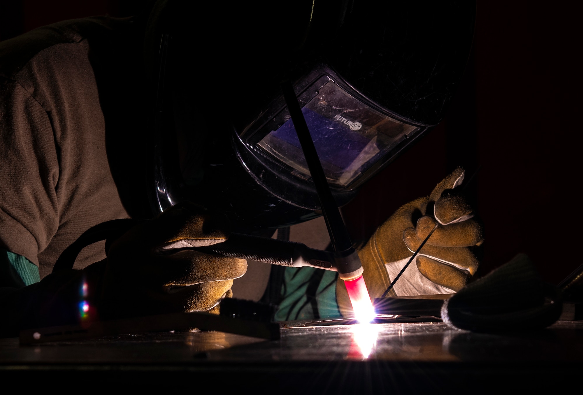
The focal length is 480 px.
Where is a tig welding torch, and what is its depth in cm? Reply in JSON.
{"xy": [286, 254], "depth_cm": 39.7}
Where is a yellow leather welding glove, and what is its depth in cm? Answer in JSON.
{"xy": [168, 266], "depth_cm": 42.0}
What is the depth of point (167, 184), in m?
0.504
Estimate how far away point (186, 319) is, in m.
0.296
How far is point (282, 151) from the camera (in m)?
0.521
